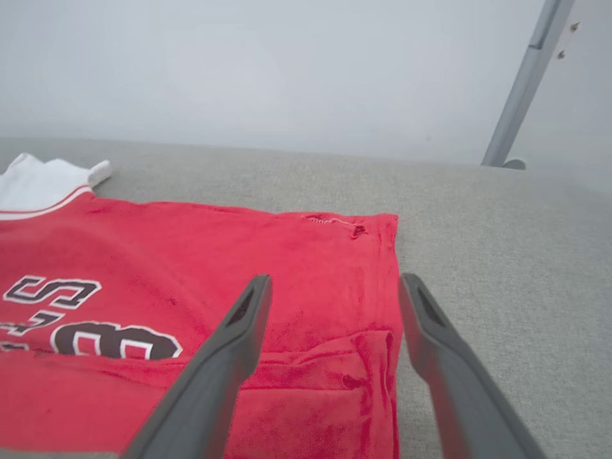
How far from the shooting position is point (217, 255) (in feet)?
0.847

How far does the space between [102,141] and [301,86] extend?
295 millimetres

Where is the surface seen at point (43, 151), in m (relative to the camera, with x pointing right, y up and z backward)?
(-0.346, 0.103, -0.428)

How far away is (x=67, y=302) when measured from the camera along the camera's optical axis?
0.231 metres

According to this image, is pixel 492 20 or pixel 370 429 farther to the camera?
pixel 492 20

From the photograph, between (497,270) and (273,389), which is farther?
(497,270)

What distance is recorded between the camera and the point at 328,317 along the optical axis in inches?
8.55

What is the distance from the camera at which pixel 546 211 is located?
0.304 m

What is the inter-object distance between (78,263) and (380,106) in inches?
17.54

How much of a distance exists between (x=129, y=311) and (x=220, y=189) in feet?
0.495

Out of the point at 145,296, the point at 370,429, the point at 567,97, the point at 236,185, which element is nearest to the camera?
the point at 370,429

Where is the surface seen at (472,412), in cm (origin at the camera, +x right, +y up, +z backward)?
(3.2, -3.6, -5.9)

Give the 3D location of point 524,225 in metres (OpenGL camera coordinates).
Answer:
(0.208, 0.003, -0.286)

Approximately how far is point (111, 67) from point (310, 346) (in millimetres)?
556

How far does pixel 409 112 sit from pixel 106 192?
0.434 metres

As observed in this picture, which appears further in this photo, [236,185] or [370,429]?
[236,185]

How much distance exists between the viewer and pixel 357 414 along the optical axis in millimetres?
169

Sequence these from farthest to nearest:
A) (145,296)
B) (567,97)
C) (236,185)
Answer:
(567,97)
(236,185)
(145,296)

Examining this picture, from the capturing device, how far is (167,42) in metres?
0.478

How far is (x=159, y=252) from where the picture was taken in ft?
0.850

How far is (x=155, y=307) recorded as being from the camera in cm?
22.5

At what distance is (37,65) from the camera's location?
52.8 centimetres

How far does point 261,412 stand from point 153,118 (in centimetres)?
55.2
